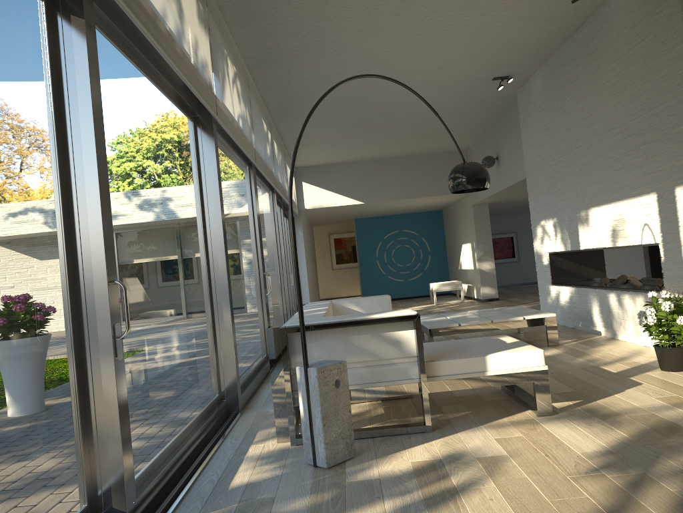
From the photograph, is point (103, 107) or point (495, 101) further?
point (495, 101)

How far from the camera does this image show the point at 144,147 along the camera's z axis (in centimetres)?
301

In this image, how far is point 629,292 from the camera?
17.4ft

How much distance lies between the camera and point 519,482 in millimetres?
2388

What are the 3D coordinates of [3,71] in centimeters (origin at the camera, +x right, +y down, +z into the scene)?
(-110, -58, 192)

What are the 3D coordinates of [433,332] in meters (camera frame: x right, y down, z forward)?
(0.88, 0.80, 5.63)

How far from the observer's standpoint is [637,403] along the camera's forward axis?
3.38 m

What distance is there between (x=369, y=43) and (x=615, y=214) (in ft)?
9.17

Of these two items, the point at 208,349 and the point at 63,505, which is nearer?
the point at 63,505

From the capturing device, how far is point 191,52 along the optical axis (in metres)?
3.58

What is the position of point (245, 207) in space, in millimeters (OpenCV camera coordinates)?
(-900, -389, 5562)

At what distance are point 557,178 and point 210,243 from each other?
4.34 m

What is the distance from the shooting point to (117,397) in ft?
7.38

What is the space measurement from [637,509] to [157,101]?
9.77 ft

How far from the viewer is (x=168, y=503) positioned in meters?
2.54

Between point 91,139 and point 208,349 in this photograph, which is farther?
point 208,349

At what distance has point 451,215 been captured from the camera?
14079 millimetres

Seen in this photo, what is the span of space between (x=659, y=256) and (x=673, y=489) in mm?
7884

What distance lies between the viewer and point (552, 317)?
5629mm

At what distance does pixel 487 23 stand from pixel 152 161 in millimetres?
3692

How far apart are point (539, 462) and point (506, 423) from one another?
2.10 feet

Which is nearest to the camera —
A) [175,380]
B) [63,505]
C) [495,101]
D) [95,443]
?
[63,505]

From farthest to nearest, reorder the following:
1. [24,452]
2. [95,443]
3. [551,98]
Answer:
[551,98]
[95,443]
[24,452]
